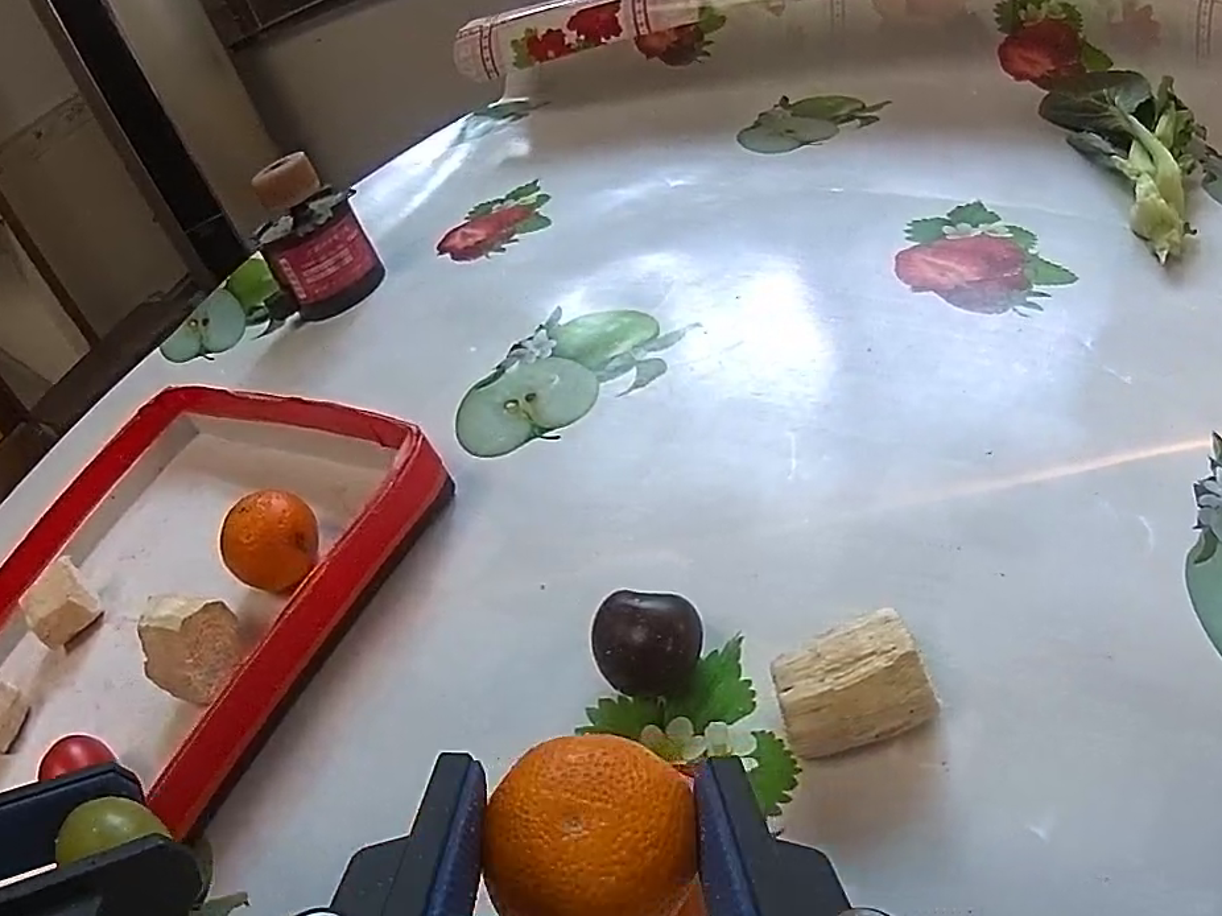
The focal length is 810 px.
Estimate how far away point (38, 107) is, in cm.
151.8
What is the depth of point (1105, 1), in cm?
33.0
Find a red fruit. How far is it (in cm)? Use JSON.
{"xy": [1041, 49], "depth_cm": 37.2}
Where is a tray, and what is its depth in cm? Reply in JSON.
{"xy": [140, 514], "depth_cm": 35.8}
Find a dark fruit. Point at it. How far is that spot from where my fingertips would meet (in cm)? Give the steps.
Where the fingertips would meet: pixel (590, 792), depth ~ 12.9 cm
Dark fruit: pixel (645, 639), depth ~ 19.7 cm
Forward = object depth - fingertip depth = 19.7 - 12.9 = 6.8 cm
Right of the fingertips ~ 1.4 cm
Down from the fingertips ~ -1.9 cm
Distance = sqrt(forward**2 + right**2 + down**2) = sqrt(6.8**2 + 1.4**2 + (-1.9)**2) = 7.2 cm
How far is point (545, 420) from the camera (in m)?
0.300
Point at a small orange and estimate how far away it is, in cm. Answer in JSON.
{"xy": [272, 532], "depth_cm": 26.3}
